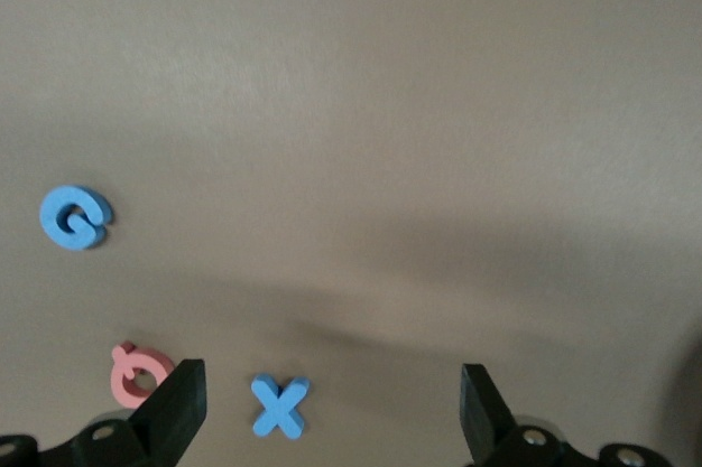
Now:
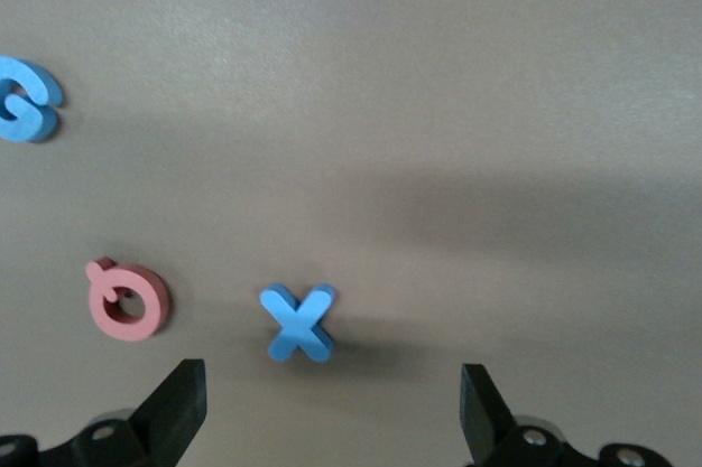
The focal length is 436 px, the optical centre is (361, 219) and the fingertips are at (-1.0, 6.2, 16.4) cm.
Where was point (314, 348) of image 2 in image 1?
[290, 428]
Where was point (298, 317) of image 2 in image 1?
[279, 403]
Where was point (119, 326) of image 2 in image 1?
[133, 399]
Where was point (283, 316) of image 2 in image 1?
[267, 401]
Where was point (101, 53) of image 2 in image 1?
[142, 179]
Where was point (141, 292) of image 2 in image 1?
[155, 373]
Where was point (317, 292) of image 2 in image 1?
[296, 384]
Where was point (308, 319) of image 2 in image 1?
[287, 405]
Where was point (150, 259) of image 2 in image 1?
[164, 343]
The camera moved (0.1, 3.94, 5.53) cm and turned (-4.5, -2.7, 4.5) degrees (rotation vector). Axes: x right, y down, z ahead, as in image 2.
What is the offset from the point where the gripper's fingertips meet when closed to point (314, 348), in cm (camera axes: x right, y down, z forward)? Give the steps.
Match in image 1: (290, 428)
Lens distortion: small
With the camera's turn undone = (290, 428) rotated by (4.5, 2.7, -4.5) degrees = (328, 390)
Disparity in y = 390 - 348 = 42 px
Pixels from centre = 390 - 219 = 171 px
Depth = (focal length · move down - pixels from centre · move ahead) / disparity = (436 · 3.94 - 171 · 5.53) / 42 = (1717.84 - 945.63) / 42 = 772.21 / 42 = 18.4 cm
Right of the camera = (x - centre x) · depth / focal length = (314 - 361) · 18.4 / 436 = -2.0 cm
Down from the camera = (y - centre y) · depth / focal length = (348 - 219) · 18.4 / 436 = 5.4 cm
Offset = (right, down, depth) - fingertips = (-2.0, 5.4, 18.4) - (-1.0, 6.2, 16.4) = (-1.0, -0.8, 2.0) cm
Would closing now pinch that exact spot? no
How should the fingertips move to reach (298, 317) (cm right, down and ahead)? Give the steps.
Match in image 1: (279, 403)
Lens distortion: small
With the camera's turn undone = (279, 403) rotated by (4.5, 2.7, -4.5) degrees = (315, 368)
Disparity in y = 368 - 317 = 51 px
Pixels from centre = 368 - 219 = 149 px
Depth = (focal length · move down - pixels from centre · move ahead) / disparity = (436 · 3.94 - 149 · 5.53) / 51 = (1717.84 - 823.97) / 51 = 893.87 / 51 = 17.5 cm
Right of the camera = (x - centre x) · depth / focal length = (298 - 361) · 17.5 / 436 = -2.5 cm
Down from the camera = (y - centre y) · depth / focal length = (317 - 219) · 17.5 / 436 = 3.9 cm
Offset = (right, down, depth) - fingertips = (-2.5, 3.9, 17.5) - (-1.0, 6.2, 16.4) = (-1.5, -2.3, 1.1) cm
Would closing now pinch that exact spot? no
